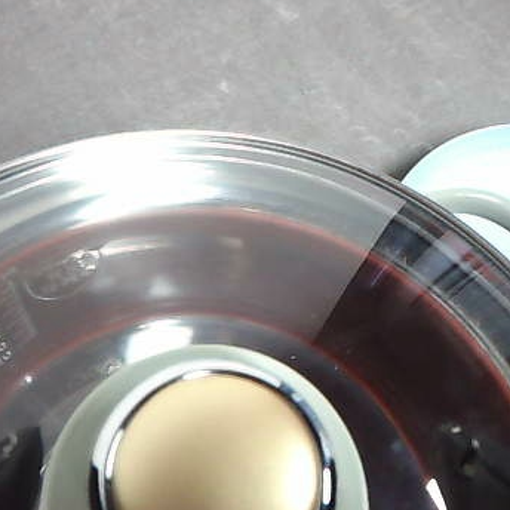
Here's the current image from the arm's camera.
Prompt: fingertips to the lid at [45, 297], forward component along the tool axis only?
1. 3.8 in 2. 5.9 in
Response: 1. 3.8 in

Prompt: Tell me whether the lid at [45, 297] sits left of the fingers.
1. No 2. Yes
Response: 2. Yes

